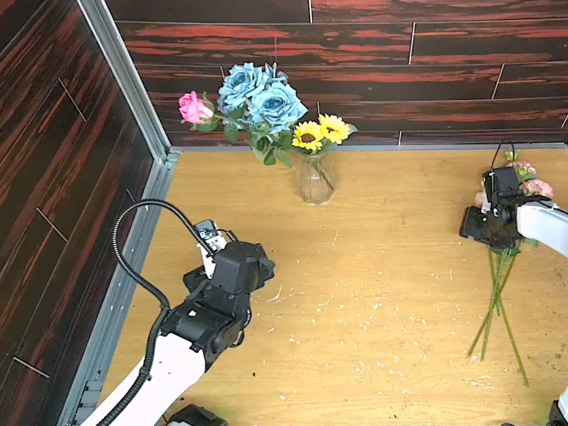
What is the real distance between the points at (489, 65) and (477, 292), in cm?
53.0
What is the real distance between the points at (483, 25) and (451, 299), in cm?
60.5
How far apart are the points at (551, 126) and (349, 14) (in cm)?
65.1
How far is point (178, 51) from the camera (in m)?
1.00
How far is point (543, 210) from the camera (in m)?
0.69
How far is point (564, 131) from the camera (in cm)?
121.8
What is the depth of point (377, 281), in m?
0.97
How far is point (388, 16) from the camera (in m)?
0.94
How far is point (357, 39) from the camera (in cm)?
98.4
